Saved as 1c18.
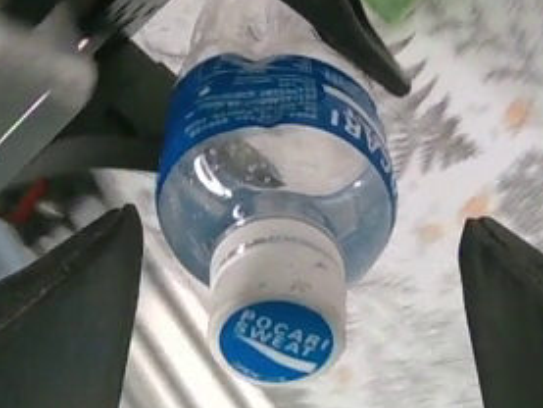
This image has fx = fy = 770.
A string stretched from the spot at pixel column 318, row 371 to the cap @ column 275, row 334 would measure 1.5 cm.
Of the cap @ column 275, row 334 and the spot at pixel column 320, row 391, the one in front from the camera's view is the cap @ column 275, row 334.
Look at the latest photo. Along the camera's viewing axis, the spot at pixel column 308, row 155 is 18.9 cm out.
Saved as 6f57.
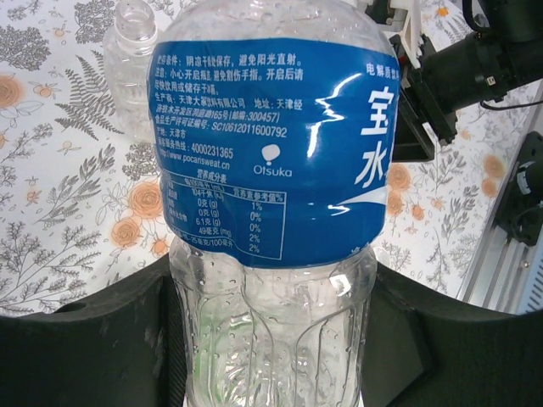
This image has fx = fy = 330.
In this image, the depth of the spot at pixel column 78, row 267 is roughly 32.7 cm.
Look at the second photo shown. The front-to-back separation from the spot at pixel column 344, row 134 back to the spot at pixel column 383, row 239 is 35.9 cm.
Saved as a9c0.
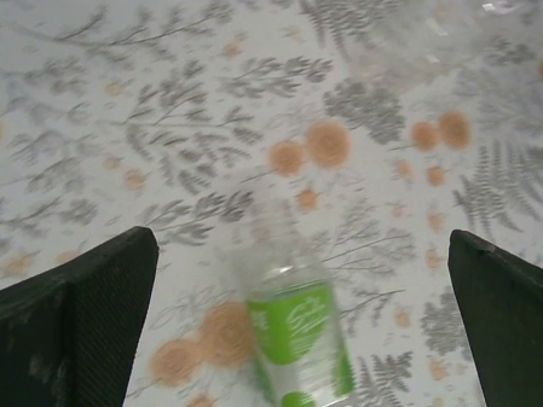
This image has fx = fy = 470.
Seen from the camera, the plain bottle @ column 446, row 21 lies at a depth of 47.5 cm.
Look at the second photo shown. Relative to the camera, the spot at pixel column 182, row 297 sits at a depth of 10.0 cm.
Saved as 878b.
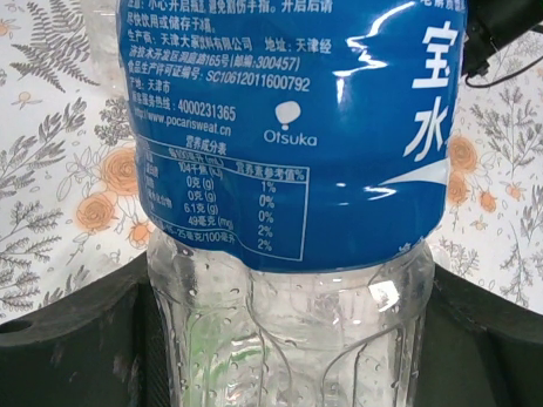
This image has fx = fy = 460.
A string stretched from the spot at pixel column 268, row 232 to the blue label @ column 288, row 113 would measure 1.9 cm.
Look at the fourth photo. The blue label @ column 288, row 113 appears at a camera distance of 6.4 cm.
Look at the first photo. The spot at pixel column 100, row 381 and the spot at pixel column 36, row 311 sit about 3.1 cm from each other.
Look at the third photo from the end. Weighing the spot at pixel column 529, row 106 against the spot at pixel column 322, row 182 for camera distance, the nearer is the spot at pixel column 322, row 182.
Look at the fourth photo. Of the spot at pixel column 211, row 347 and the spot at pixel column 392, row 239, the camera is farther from the spot at pixel column 211, row 347.
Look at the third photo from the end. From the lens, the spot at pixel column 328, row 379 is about 9.9 cm away.
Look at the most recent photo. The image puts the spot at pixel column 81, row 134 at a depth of 37.9 cm.
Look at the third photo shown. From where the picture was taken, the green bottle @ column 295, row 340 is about 30.8 cm away.
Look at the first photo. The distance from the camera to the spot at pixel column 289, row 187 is 18.5 cm.
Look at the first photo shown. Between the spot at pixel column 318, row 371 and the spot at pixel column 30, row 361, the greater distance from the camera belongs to the spot at pixel column 318, row 371.
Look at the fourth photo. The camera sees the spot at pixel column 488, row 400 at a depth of 6.5 cm.
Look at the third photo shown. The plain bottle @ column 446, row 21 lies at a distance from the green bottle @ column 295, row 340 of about 36.6 cm.
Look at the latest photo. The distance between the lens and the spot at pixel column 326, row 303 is 8.5 cm.
